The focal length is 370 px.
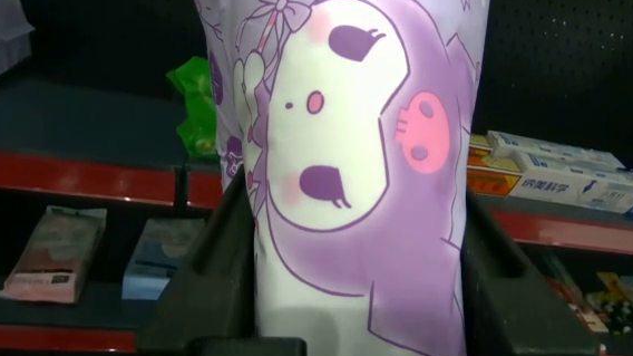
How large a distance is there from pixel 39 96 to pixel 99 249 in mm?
421

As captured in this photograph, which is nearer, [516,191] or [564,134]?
[516,191]

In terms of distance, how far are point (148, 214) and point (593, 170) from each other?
0.83 m

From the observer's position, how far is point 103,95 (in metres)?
0.48

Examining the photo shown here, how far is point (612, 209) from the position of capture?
534 millimetres

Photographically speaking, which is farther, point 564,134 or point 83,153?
point 564,134

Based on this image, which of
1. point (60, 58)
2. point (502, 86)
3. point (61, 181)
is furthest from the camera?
point (502, 86)

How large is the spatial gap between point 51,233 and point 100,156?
18.54 inches

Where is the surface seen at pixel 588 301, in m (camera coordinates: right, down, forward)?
(0.706, 0.321, 0.953)

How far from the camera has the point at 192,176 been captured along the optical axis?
16.07 inches

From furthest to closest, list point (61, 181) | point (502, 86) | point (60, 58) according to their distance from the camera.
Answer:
point (502, 86) > point (60, 58) > point (61, 181)

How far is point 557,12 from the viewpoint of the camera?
2.112 feet

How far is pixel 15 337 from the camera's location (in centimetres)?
64.7

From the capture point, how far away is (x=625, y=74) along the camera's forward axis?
733 millimetres

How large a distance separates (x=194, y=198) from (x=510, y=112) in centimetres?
66.3

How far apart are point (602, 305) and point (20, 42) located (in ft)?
4.35

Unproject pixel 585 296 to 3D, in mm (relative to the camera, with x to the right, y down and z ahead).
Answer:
(705, 310, 964)

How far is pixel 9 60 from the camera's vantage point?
1.536 feet

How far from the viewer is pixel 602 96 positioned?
2.497 ft

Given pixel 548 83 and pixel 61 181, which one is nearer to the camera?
pixel 61 181

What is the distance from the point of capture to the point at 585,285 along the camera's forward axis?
0.99 meters

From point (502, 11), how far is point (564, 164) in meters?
0.30

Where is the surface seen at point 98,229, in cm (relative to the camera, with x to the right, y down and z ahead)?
(-46.3, 10.9, 76.8)
